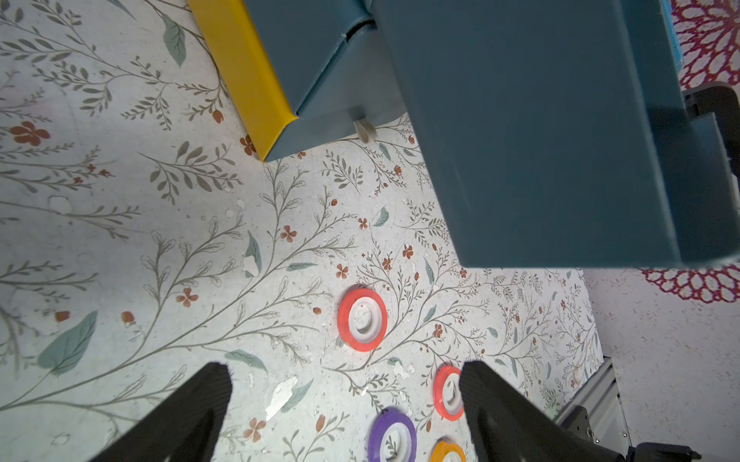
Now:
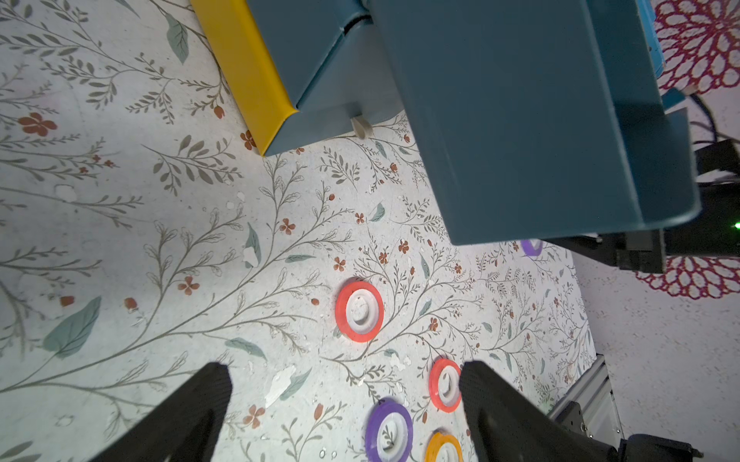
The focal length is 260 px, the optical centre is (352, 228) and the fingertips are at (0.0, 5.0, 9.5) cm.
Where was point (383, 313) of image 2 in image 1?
[387, 321]
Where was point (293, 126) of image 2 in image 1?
[294, 132]
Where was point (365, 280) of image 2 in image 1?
[368, 288]
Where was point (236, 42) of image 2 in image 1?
[234, 44]
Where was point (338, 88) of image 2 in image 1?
[341, 94]
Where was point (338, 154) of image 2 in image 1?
[341, 157]
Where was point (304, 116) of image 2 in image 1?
[305, 121]
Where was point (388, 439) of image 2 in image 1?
[392, 449]
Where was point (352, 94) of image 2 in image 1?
[355, 99]
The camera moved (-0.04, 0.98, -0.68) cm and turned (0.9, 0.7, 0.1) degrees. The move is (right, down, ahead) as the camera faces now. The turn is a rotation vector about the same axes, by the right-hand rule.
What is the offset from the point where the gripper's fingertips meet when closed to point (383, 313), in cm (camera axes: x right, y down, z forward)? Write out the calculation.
In image 1: (387, 321)
Lens distortion: small
Corrected for the turn = (387, 321) rotated by (-0.9, -0.7, -0.1) degrees = (384, 325)
Shift in y = 325 − 313 = 12 px
Pixels from centre = 325 − 228 = 97 px
Depth = (focal length × move down − pixels from centre × move ahead) ÷ shift = (260 × 0.98 − 97 × (-0.68)) ÷ 12 = (254.8 − (-65.96)) ÷ 12 = 320.76 ÷ 12 = 26.7 cm
Right of the camera ≈ 3.3 cm
Down from the camera ≈ 8.3 cm
From the fingertips = (right, down, depth) − fingertips = (3.3, 8.3, 26.7) − (0.0, 5.0, 9.5) = (3.3, 3.3, 17.2) cm
Would the fingertips close on that exact spot? no
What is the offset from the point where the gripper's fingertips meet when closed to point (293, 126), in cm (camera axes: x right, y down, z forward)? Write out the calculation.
In image 1: (294, 132)
Lens distortion: small
Corrected for the turn = (294, 132) rotated by (-0.9, -0.7, -0.1) degrees = (291, 136)
Shift in y = 136 − 126 = 10 px
Pixels from centre = 136 − 228 = -92 px
Depth = (focal length × move down − pixels from centre × move ahead) ÷ shift = (260 × 0.98 − (-92) × (-0.68)) ÷ 10 = (254.8 − 62.56) ÷ 10 = 192.24 ÷ 10 = 19.2 cm
Right of the camera ≈ -4.3 cm
Down from the camera ≈ -7.1 cm
From the fingertips = (right, down, depth) − fingertips = (-4.3, -7.1, 19.2) − (0.0, 5.0, 9.5) = (-4.3, -12.1, 9.7) cm
Would the fingertips close on that exact spot? no
